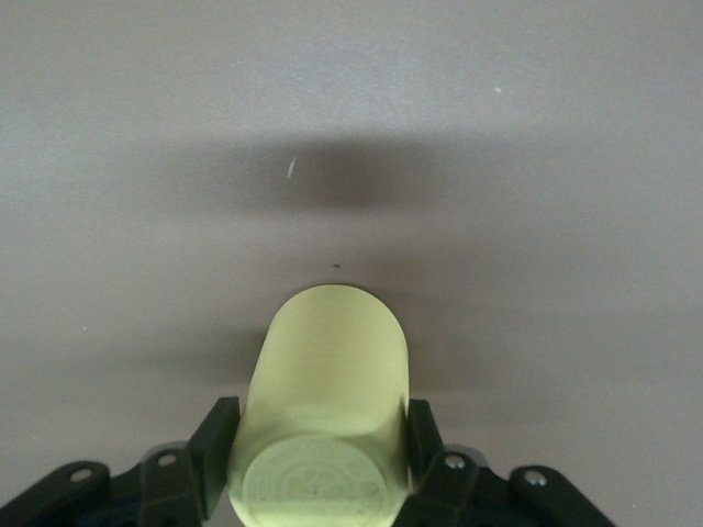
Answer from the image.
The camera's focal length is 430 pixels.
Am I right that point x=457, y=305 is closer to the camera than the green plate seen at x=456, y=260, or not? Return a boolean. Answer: I can't find the green plate in this picture.
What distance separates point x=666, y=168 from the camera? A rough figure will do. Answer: 180 mm.
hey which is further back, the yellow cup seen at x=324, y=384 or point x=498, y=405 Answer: My answer is point x=498, y=405.
